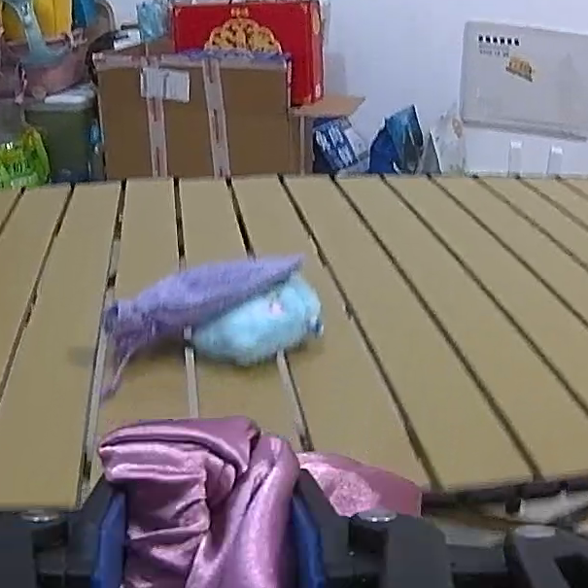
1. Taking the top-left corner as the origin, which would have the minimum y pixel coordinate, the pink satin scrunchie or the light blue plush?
The light blue plush.
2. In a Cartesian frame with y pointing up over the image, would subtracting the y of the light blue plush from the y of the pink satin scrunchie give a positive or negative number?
Negative.
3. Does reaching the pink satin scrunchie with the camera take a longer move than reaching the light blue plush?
No.
